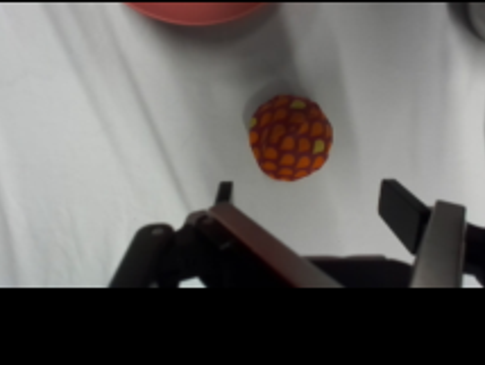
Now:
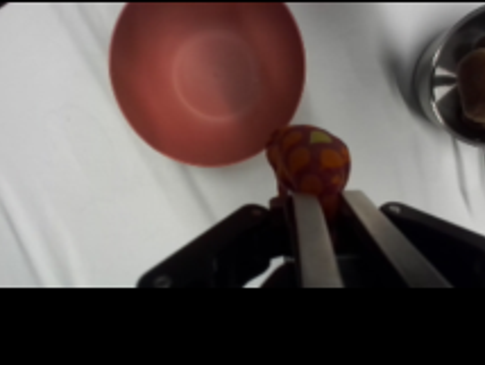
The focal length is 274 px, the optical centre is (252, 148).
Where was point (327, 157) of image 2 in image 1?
moved
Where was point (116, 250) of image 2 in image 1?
[54, 145]
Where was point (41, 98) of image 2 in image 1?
out of view
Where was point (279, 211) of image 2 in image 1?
on the gripper
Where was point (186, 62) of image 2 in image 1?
out of view
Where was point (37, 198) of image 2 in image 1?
out of view
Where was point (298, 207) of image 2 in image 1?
on the gripper
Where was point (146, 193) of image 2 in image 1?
[96, 75]
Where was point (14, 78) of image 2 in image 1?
out of view
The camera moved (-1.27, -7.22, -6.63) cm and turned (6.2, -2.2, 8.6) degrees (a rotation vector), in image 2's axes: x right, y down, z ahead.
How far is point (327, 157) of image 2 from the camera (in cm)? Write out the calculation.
Same point in image 1: it moved, so can't triangulate
Depth by eye ≈ 12.6 cm
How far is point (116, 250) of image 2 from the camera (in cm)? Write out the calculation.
Same point in image 1: (54, 145)
Lens distortion: small
With the camera's turn undone = (54, 145) rotated by (-6.2, 2.2, -8.6) degrees = (72, 203)
Disparity in y = 203 − 250 = -47 px
Pixels from centre = 203 − 148 = 55 px
Depth = (focal length × move down − pixels from centre × move ahead) / disparity = (274 × (-7.22) − 55 × (-6.63)) / (-47) = (-1978.28 − (-364.65)) / (-47) = -1613.63 / (-47) = 34.3 cm
